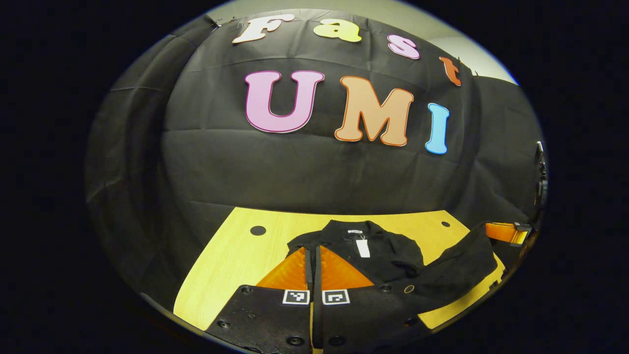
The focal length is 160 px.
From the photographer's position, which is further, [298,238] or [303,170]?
[303,170]

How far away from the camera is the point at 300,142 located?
0.570 m

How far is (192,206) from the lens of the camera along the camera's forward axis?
57.3cm

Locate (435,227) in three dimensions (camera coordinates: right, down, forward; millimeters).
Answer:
(529, 241, 498)

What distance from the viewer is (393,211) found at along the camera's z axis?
70.4 centimetres

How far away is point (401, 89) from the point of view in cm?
48.4

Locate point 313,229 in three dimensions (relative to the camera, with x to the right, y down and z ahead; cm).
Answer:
(-0.3, 18.9, 48.5)

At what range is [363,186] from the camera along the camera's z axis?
2.125 ft

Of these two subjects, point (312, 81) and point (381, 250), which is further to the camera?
point (312, 81)

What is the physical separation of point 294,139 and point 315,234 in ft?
1.266

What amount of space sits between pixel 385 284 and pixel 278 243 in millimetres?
391

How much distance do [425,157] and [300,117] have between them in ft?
1.940

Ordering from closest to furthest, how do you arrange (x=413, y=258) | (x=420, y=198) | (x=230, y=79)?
(x=413, y=258) → (x=230, y=79) → (x=420, y=198)

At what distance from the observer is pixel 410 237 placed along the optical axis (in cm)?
45.0

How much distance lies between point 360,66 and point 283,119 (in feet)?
1.388

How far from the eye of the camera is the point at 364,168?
24.49 inches

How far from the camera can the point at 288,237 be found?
0.433 metres
